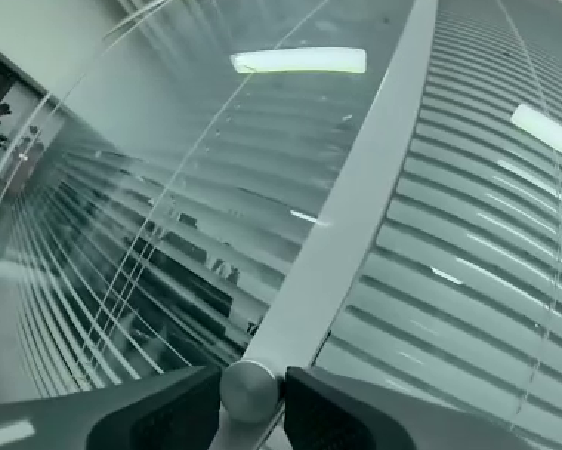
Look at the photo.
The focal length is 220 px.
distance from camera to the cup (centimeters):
No cup in this image
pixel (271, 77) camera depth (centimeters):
23.7
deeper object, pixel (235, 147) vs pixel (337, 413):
pixel (235, 147)
